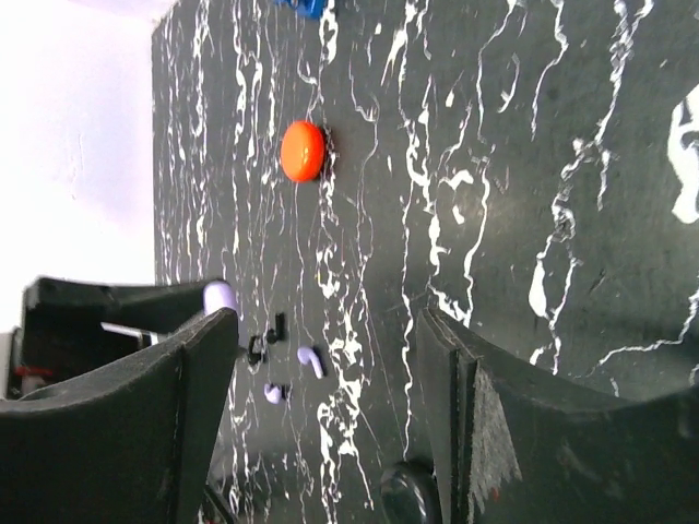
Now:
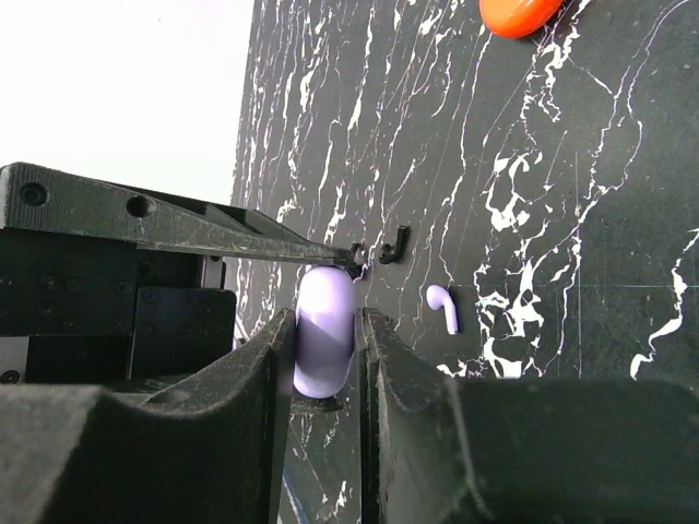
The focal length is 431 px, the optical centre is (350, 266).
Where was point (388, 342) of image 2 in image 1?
on the gripper
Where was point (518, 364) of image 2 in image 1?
[357, 381]
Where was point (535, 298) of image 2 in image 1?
[354, 334]
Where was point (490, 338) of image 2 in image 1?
[341, 371]
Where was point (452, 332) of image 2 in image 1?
[320, 376]
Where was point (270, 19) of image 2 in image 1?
[167, 182]
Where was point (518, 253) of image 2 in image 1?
[340, 309]
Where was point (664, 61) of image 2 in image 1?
[369, 186]
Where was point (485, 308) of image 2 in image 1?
[333, 352]
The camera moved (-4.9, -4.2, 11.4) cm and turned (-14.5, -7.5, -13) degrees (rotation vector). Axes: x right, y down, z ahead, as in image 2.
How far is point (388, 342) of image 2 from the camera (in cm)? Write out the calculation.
Match in image 1: it moves with the camera, so can't triangulate
Estimated depth: about 10.7 cm
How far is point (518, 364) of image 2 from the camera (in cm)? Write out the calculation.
Match in image 1: (357, 381)
Lens distortion: small
With the camera's turn undone = (357, 381) rotated by (14.5, 7.5, 13) degrees = (399, 275)
Shift in x = 399 - 518 = -119 px
Pixels from centre = 399 - 350 = 49 px
Depth = (focal length * move right - pixels from centre * move ahead) / shift = (431 * (-4.9) - 49 * 11.4) / (-119) = (-2111.9 - 558.6) / (-119) = -2670.5 / (-119) = 22.4 cm
